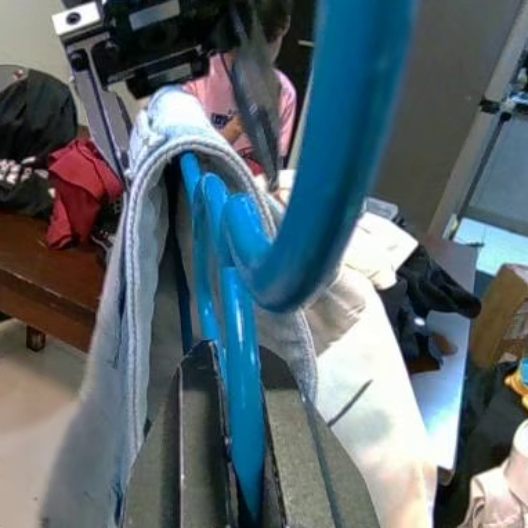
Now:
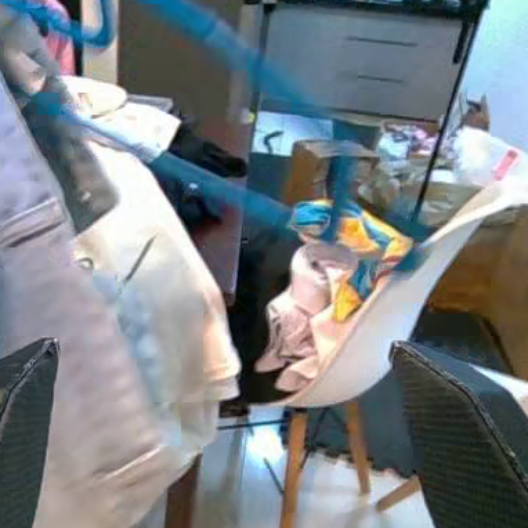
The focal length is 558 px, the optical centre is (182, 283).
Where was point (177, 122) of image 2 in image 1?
[414, 243]
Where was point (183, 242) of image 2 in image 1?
[404, 395]
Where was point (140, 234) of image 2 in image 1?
[359, 373]
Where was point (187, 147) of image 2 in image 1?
[417, 272]
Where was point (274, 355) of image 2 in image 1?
out of view
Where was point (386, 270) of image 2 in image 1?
out of view
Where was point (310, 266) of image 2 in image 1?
out of view
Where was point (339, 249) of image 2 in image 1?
out of view
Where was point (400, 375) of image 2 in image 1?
on the gripper
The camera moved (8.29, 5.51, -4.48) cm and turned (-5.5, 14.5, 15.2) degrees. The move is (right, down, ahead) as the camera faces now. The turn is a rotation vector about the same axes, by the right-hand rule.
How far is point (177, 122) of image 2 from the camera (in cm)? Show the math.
Same point in image 1: (414, 243)
Lens distortion: small
Corrected for the turn = (414, 243) rotated by (5.5, -14.5, -15.2) degrees = (241, 155)
Disparity in x = 241 - 177 = 64 px
Pixels from centre = 241 - 182 = 59 px
Depth = (focal length × move right - pixels from centre × move ahead) / disparity = (558 × 8.29 - 59 × (-4.48)) / 64 = (4625.82 - (-264.32)) / 64 = 4890.14 / 64 = 76.4 cm
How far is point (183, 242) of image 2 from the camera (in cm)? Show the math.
Same point in image 1: (404, 395)
Lens distortion: small
Corrected for the turn = (404, 395) rotated by (5.5, -14.5, -15.2) degrees = (265, 296)
Disparity in x = 265 - 183 = 82 px
Pixels from centre = 265 - 182 = 83 px
Depth = (focal length × move right - pixels from centre × move ahead) / disparity = (558 × 8.29 - 83 × (-4.48)) / 82 = (4625.82 - (-371.84)) / 82 = 4997.66 / 82 = 60.9 cm
